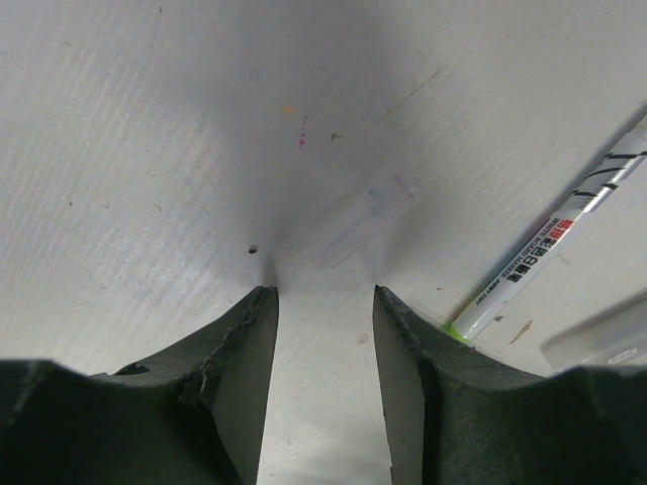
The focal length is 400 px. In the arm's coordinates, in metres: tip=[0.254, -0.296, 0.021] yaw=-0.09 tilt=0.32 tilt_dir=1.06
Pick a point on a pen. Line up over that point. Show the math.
Pen: pixel (628, 154)
Going straight down, the gripper lands at: (322, 283)
Gap right in the picture ≈ 0.098 m
Gap up in the picture ≈ 0.052 m
Picture right, in the arm's axes = (cos(yaw), sin(yaw)) = (cos(-0.09), sin(-0.09)) = (0.996, -0.090)
Picture up, in the arm's axes = (-sin(yaw), cos(yaw)) = (0.090, 0.996)
Move = gap right · picture right + gap up · picture up = 0.098 · (0.996, -0.090) + 0.052 · (0.090, 0.996) = (0.102, 0.043) m
Goal = tip + move = (0.254, -0.296) + (0.102, 0.043) = (0.356, -0.253) m
Length of the move = √(0.102² + 0.043²) = 0.111 m
Already lined up (within 0.02 m)? 0.111 ≥ 0.02, so no
